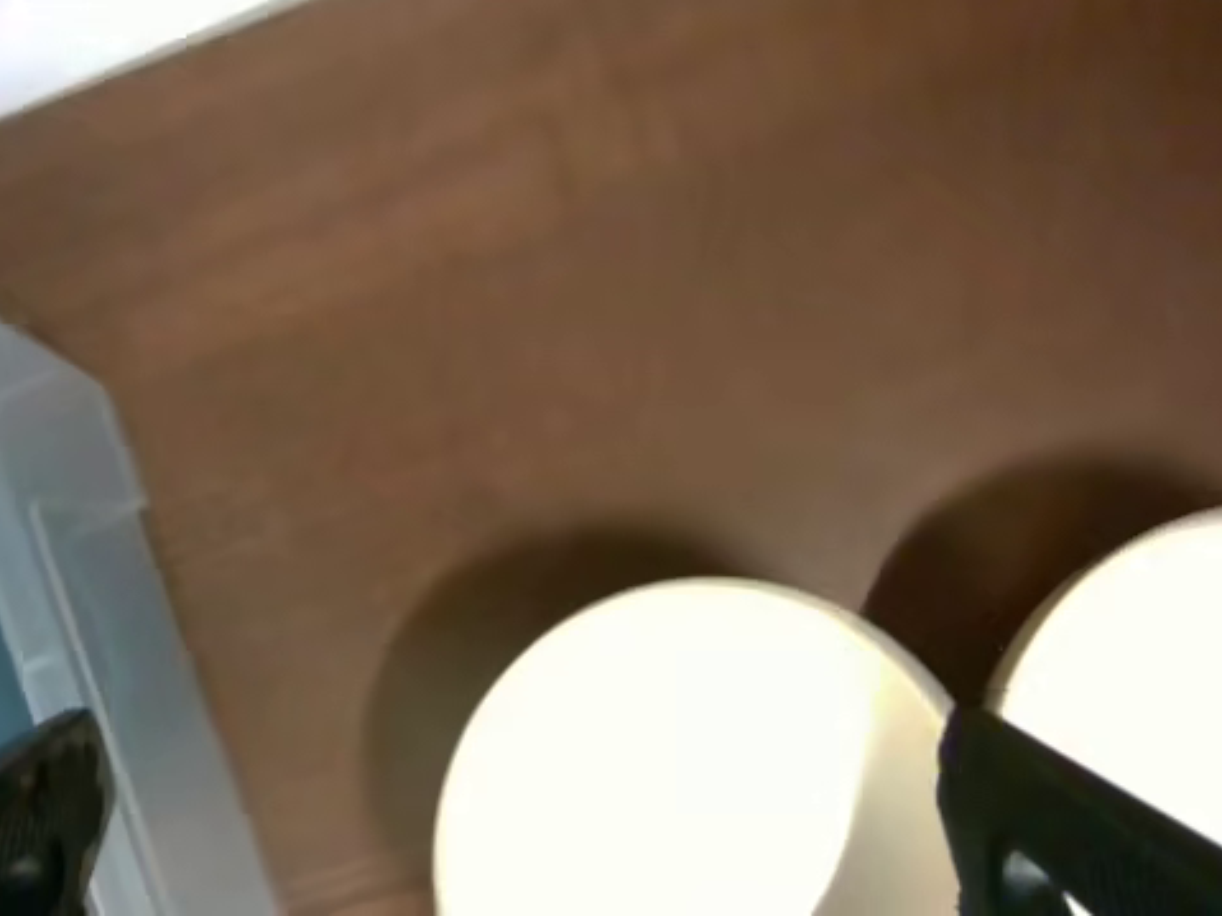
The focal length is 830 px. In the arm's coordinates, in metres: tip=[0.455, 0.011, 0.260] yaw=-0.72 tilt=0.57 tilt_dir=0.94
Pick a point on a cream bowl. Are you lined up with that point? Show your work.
Cream bowl: at (690, 748)
Spot straight below the gripper: (543, 620)
Offset right in the image ≈ 0.061 m
Offset up in the image ≈ -0.051 m
Image right, in the arm's axes = (cos(yaw), sin(yaw)) = (cos(-0.72), sin(-0.72)) = (0.752, -0.659)
Image up, in the arm's axes = (-sin(yaw), cos(yaw)) = (0.659, 0.752)
Move = offset right * image right + offset up * image up = 0.061 * (0.752, -0.659) + (-0.051) * (0.659, 0.752) = (0.012, -0.079) m
Target = tip + move = (0.455, 0.011) + (0.012, -0.079) = (0.467, -0.068) m
Distance to move = sqrt(0.012^2 + (-0.079)^2) = 0.080 m
Lined up (within 0.02 m)? 0.080 >= 0.02, so no
